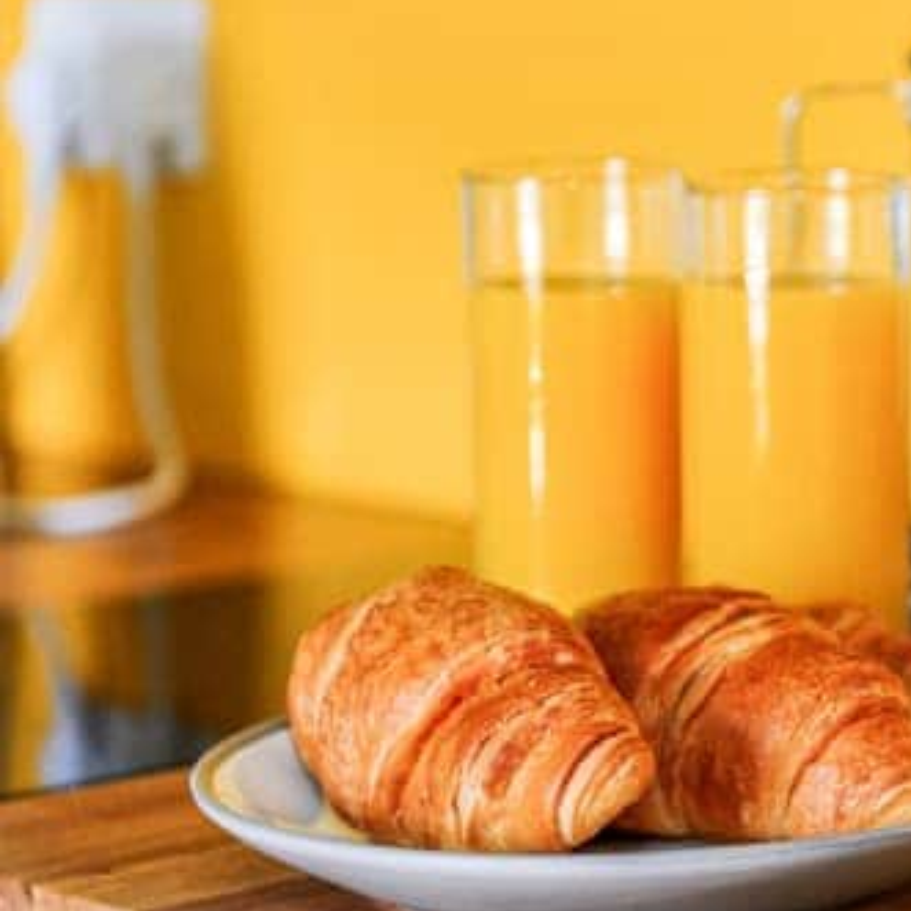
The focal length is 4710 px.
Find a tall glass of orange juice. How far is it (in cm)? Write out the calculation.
Pixel: (802, 386)
Opposite edges: (796, 172), (802, 601)
Size in the image = sqrt((802 - 796)**2 + (601 - 172)**2) = 429 px
Real size ~ 12.4 cm
Distance = focal length * real size / size in the image = 4710 * 12.4 / 429 = 136.1 cm
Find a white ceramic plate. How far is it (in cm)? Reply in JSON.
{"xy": [628, 868], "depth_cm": 110.2}
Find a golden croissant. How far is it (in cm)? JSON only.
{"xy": [763, 719], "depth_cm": 115.7}
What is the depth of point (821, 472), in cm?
136.4
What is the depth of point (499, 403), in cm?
137.9
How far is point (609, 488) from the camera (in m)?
1.38
